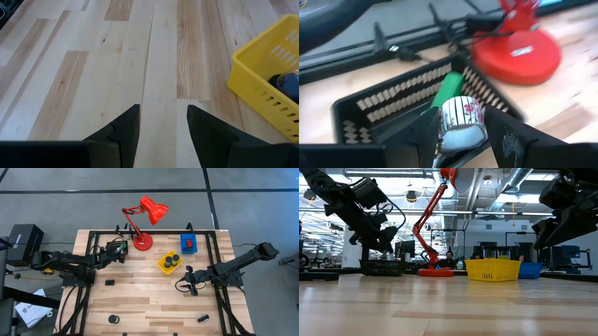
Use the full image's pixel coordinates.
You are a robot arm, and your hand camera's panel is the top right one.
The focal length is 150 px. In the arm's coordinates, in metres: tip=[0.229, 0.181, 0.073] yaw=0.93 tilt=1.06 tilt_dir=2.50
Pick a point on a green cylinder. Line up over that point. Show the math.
Green cylinder: pixel (448, 88)
Where the gripper would land: (463, 111)
Offset right in the picture: about -0.011 m
Offset up in the picture: about 0.053 m
Picture right, in the arm's axes = (cos(yaw), sin(yaw)) = (cos(0.93), sin(0.93)) = (0.598, 0.802)
Picture up, in the arm's axes = (-sin(yaw), cos(yaw)) = (-0.802, 0.598)
Move = offset right * picture right + offset up * picture up = -0.011 * (0.598, 0.802) + 0.053 * (-0.802, 0.598) = (-0.049, 0.023) m
Goal = tip + move = (0.229, 0.181) + (-0.049, 0.023) = (0.180, 0.204) m
Length of the move = sqrt((-0.049)^2 + 0.023^2) = 0.054 m
Lined up before the move (within 0.02 m)? 0.054 >= 0.02, so no
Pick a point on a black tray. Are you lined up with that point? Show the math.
Black tray: pixel (355, 109)
Where the gripper would land: (463, 111)
Offset right in the picture: about -0.111 m
Offset up in the picture: about 0.028 m
Picture right, in the arm's axes = (cos(yaw), sin(yaw)) = (cos(0.93), sin(0.93)) = (0.598, 0.802)
Picture up, in the arm's axes = (-sin(yaw), cos(yaw)) = (-0.802, 0.598)
Move = offset right * picture right + offset up * picture up = -0.111 * (0.598, 0.802) + 0.028 * (-0.802, 0.598) = (-0.089, -0.072) m
Goal = tip + move = (0.229, 0.181) + (-0.089, -0.072) = (0.140, 0.109) m
Length of the move = sqrt((-0.089)^2 + (-0.072)^2) = 0.114 m
Lined up (within 0.02 m)? 0.114 >= 0.02, so no
